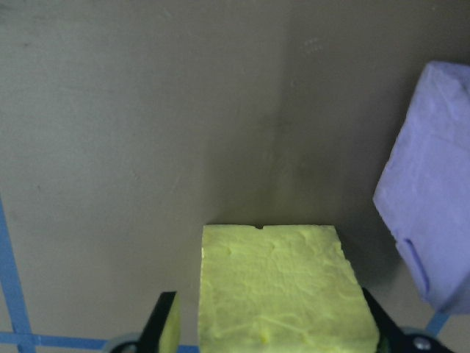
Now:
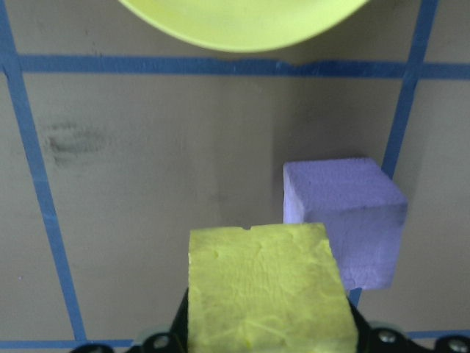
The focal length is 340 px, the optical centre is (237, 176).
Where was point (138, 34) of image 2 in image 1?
out of view
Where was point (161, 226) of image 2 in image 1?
[166, 163]
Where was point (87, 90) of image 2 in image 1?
out of view
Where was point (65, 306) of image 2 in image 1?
out of view
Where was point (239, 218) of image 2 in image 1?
[301, 162]
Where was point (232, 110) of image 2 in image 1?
out of view
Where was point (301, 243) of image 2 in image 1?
moved
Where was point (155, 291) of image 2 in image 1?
[143, 271]
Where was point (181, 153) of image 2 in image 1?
[222, 20]
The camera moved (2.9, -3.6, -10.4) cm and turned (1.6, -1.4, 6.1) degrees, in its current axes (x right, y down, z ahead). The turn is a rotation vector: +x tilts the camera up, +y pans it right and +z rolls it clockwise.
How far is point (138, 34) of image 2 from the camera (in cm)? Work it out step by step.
Same point in image 1: out of view, so can't triangulate
Depth by eye: about 19.1 cm
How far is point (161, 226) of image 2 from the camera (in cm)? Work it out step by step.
Same point in image 1: (166, 163)
Lens distortion: small
With the camera's turn undone = (166, 163) rotated by (-1.6, 1.4, -6.1) degrees = (174, 180)
Disparity in y = 180 - 226 = -46 px
Pixels from centre = 180 - 176 = 4 px
Depth = (focal length * move down - pixels from centre * move ahead) / disparity = (340 * (-3.6) - 4 * (-10.4)) / (-46) = (-1224 - (-41.6)) / (-46) = -1182.4 / (-46) = 25.7 cm
